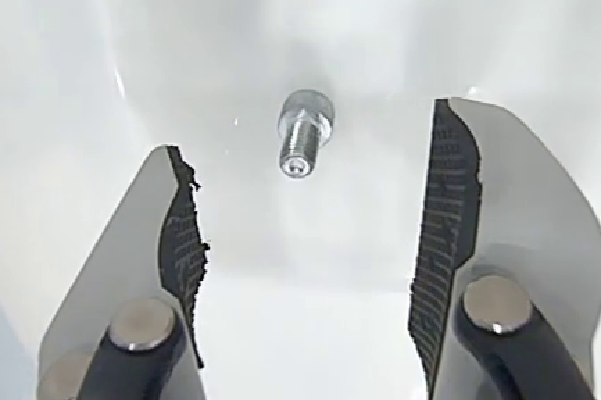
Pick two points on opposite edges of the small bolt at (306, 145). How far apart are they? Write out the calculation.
Actual size ≈ 2.0 cm
Edges: (306, 89), (306, 177)
Size in the image = 177 - 89 = 88 px
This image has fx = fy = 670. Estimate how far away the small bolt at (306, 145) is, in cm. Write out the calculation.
Depth = focal length × actual size / size in the image = 670 × 2.0 / 88 = 15.2 cm
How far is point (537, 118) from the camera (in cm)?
15.4
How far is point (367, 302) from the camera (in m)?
0.20
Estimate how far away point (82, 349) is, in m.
0.09
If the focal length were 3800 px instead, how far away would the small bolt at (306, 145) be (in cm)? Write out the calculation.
Depth = focal length × actual size / size in the image = 3800 × 2.0 / 88 = 86.4 cm
